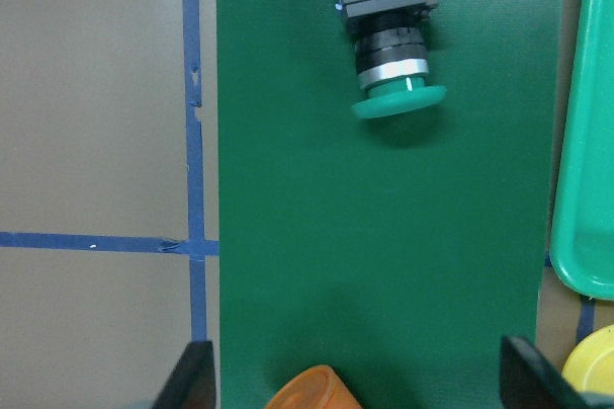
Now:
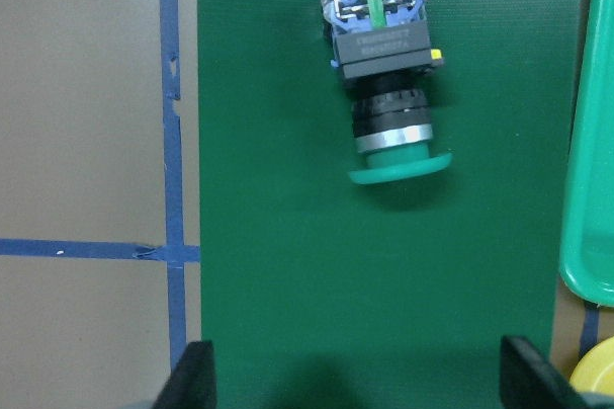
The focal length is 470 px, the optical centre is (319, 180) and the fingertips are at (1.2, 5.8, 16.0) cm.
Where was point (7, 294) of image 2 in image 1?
[46, 285]
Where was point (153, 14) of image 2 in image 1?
[177, 29]
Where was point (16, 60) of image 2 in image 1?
[54, 72]
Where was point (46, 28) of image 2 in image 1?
[80, 44]
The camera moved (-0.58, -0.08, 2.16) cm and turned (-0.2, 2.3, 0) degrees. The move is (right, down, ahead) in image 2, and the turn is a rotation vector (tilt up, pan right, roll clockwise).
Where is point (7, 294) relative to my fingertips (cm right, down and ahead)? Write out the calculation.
In image 1: (46, 285)
Lens distortion: small, but the point shifts too little to triangulate reliably
Depth ≈ 27.8 cm
Right of the camera = (x - centre x) · depth / focal length = (7 - 319) · 27.8 / 470 = -18.5 cm
Down from the camera = (y - centre y) · depth / focal length = (294 - 180) · 27.8 / 470 = 6.7 cm
From the fingertips = (right, down, depth) - fingertips = (-18.5, 6.7, 27.8) - (1.2, 5.8, 16.0) = (-19.7, 0.9, 11.8) cm
Would closing now pinch that exact spot? no
